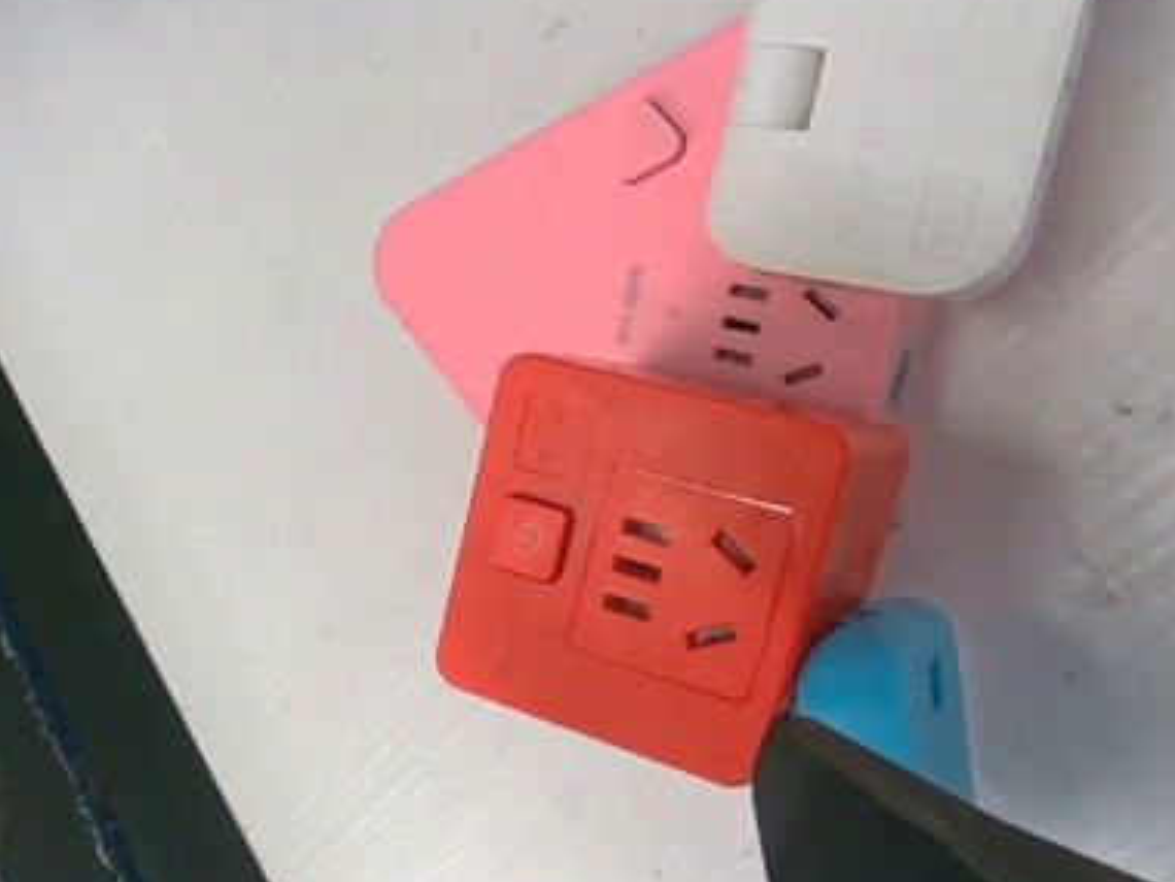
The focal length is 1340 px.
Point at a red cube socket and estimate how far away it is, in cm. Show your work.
Pixel: (684, 509)
Opposite edges: (629, 749), (710, 390)
Apparent size = √((710 - 629)² + (749 - 390)²) = 368 px
Real size ≈ 5.9 cm
Depth = focal length · real size / apparent size = 1340 · 5.9 / 368 = 21.5 cm
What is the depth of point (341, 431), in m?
0.38
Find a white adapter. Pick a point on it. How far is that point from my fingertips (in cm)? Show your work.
Where the fingertips would meet: at (380, 744), depth ≈ 14.9 cm
White adapter: at (922, 13), depth ≈ 22.5 cm
Ahead = object depth - fingertip depth = 22.5 - 14.9 = 7.6 cm
Right of the fingertips ≈ 9.1 cm
Down from the fingertips ≈ -11.4 cm
Straight-line distance = √(ahead² + right² + down²) = √(7.6² + 9.1² + (-11.4)²) = 16.4 cm
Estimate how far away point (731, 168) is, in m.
0.24
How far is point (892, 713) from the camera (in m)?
0.20
